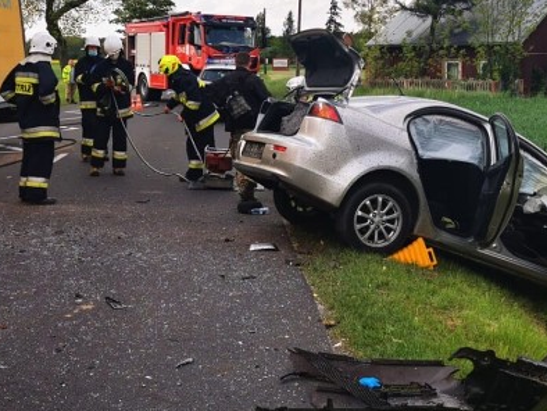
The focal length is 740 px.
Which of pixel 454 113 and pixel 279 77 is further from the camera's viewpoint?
pixel 279 77

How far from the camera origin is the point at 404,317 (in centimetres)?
506

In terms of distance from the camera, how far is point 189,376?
160 inches

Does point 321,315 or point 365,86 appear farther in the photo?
point 365,86

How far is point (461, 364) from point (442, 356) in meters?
0.17

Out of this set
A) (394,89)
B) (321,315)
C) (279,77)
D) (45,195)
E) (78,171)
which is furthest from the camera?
(279,77)

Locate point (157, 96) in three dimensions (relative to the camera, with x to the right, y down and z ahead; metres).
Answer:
(-4.71, -4.46, 30.11)

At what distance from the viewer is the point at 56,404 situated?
3.72 meters

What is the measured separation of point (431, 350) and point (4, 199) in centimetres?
629

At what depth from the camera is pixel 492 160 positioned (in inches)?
256

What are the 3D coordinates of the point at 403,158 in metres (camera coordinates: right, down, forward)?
(1.16, -0.42, 6.61)

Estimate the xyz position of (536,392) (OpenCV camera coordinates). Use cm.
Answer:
(122, 86, 345)

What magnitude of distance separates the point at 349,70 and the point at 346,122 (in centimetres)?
147

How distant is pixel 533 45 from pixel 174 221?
44.0 m

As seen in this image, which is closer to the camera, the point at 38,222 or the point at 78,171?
the point at 38,222

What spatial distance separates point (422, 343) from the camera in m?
4.57

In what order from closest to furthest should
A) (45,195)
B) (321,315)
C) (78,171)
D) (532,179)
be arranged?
(321,315)
(532,179)
(45,195)
(78,171)

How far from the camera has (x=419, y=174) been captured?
263 inches

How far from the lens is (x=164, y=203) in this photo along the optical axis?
9185 mm

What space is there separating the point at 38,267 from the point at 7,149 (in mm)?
9413

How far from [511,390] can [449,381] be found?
422 millimetres

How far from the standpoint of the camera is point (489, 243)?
6.26 meters

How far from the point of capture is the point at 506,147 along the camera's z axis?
250 inches
